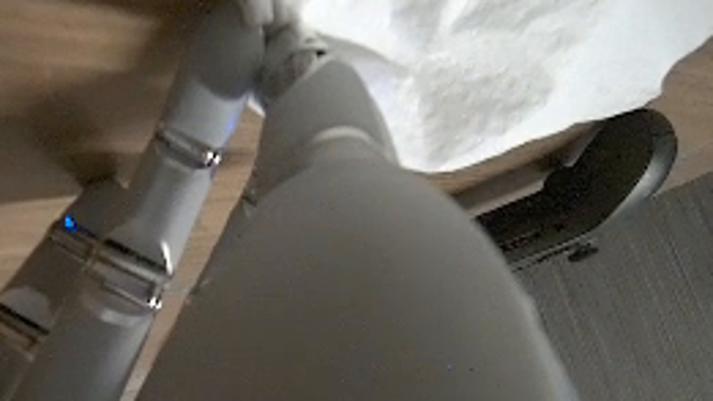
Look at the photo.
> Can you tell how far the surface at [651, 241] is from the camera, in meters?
1.566 m
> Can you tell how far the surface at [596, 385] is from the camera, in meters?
1.588 m
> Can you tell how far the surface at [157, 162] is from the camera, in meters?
0.119 m
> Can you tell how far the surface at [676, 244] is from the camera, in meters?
1.549 m
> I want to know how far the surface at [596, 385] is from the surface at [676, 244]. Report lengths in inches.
13.7 in
